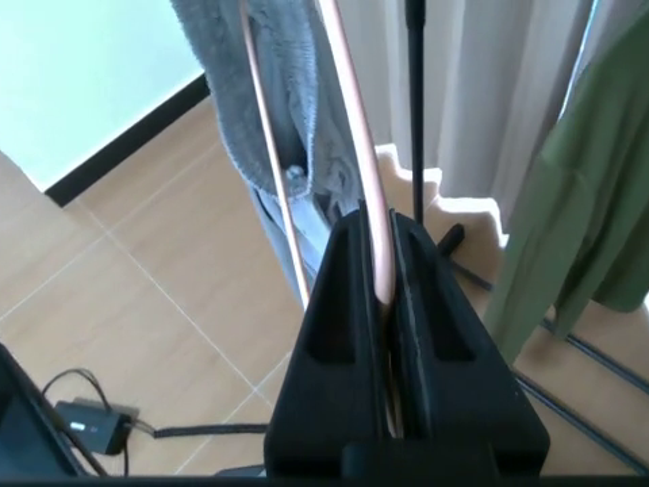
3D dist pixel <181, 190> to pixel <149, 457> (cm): 86.0
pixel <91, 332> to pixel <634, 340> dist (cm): 148.8
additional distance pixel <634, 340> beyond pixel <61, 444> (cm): 58.7
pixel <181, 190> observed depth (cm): 158.0
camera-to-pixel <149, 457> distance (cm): 114.0
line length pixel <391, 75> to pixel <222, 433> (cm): 98.4
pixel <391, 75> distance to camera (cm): 106.5
